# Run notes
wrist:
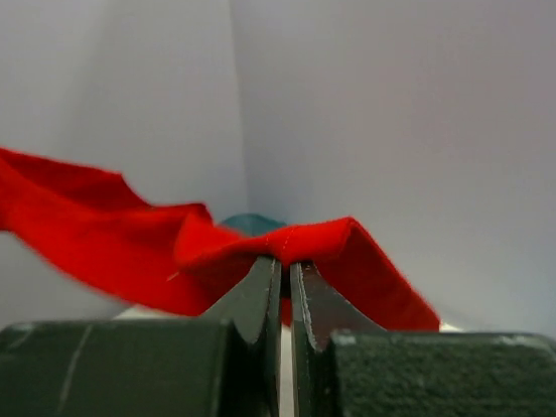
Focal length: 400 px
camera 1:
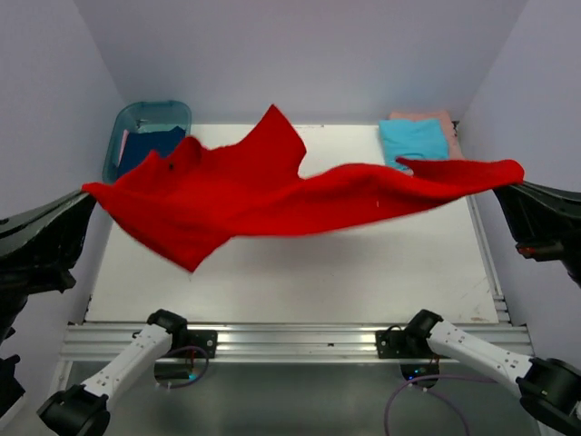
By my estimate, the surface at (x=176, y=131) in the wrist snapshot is 41.4 inches from the camera.
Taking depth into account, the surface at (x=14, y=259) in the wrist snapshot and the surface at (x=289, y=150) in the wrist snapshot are 27.7 inches apart.
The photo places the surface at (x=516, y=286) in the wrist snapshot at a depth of 31.9 inches.
